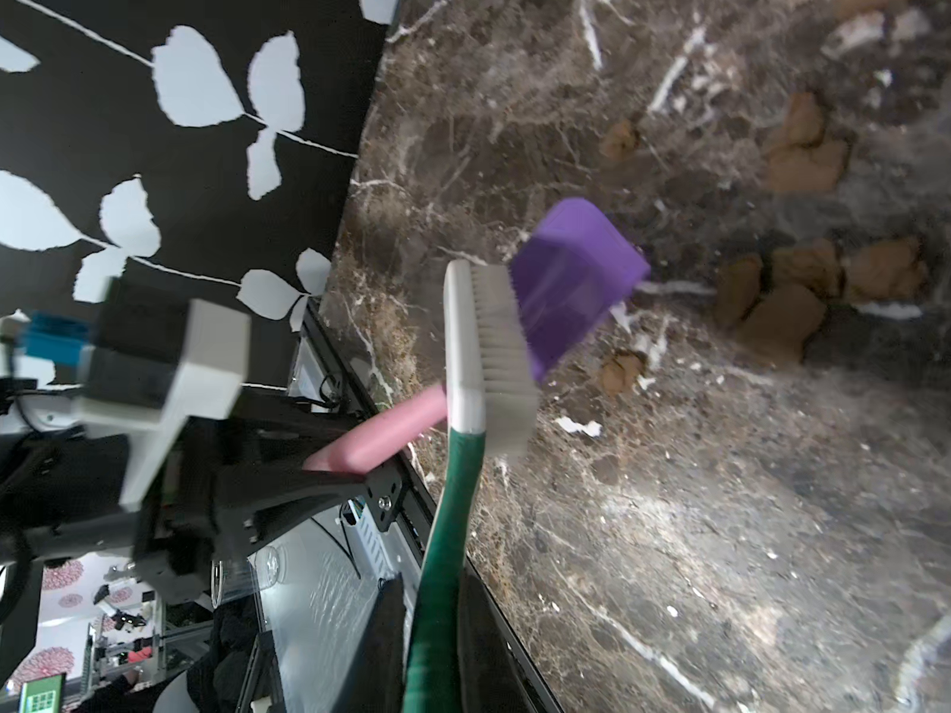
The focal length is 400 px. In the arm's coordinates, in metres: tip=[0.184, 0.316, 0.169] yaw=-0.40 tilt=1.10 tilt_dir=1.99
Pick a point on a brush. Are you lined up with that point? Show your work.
Brush: pixel (451, 486)
Where the gripper would land if lowered vertically: (708, 527)
Error right in the picture ≈ -0.004 m
Error up in the picture ≈ 0.022 m
Picture right, in the arm's axes = (cos(yaw), sin(yaw)) = (cos(-0.40), sin(-0.40)) = (0.921, -0.389)
Picture up, in the arm's axes = (-sin(yaw), cos(yaw)) = (0.389, 0.921)
Move = error right × picture right + error up × picture up = -0.004 × (0.921, -0.389) + 0.022 × (0.389, 0.921) = (0.005, 0.022) m
Goal = tip + move = (0.184, 0.316) + (0.005, 0.022) = (0.189, 0.338) m
Length of the move = √(0.005² + 0.022²) = 0.023 m
Lined up (within 0.02 m)? 0.023 ≥ 0.02, so no
